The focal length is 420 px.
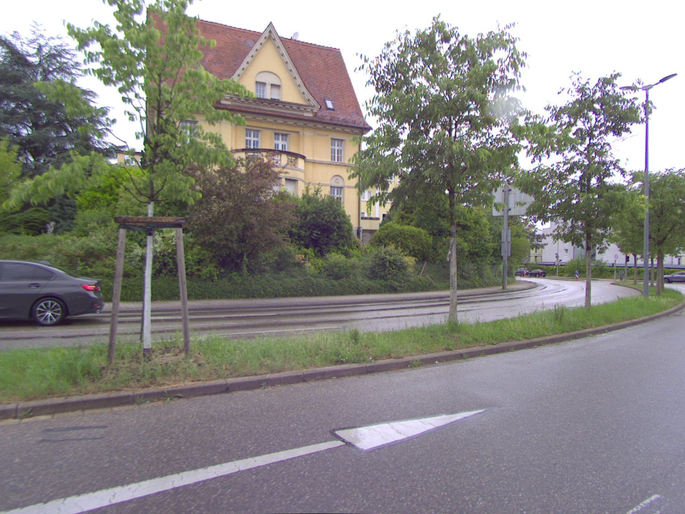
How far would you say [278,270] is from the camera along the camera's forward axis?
63.0ft

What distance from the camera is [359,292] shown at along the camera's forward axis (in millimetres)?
20424

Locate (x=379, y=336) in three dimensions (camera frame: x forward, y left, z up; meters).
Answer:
(7.57, -0.64, -1.36)

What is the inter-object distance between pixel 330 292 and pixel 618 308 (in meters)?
10.8

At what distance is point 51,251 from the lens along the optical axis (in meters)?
13.1

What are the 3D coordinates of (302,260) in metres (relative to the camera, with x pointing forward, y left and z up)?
(21.28, 2.08, -0.19)

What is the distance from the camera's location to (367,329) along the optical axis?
817 centimetres

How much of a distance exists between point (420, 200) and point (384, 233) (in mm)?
19020

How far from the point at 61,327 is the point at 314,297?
9.94 m

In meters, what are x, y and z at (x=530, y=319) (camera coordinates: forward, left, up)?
(10.28, -4.46, -1.43)

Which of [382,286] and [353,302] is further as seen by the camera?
[382,286]

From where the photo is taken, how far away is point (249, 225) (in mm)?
16894

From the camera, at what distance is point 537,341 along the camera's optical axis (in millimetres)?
8615

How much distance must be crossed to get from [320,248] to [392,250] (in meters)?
3.82

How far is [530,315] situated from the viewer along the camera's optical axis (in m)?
10.3

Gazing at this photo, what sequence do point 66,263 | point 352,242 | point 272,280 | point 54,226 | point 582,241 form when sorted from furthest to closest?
point 352,242 > point 54,226 > point 272,280 > point 66,263 > point 582,241

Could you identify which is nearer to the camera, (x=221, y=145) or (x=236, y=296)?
(x=221, y=145)

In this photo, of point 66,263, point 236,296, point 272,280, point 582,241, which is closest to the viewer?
point 582,241

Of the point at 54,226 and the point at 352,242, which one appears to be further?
the point at 352,242

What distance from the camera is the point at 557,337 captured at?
9.15 meters

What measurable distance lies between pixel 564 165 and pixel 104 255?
15.1m

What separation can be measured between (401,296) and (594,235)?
869cm

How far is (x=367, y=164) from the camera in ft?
24.5
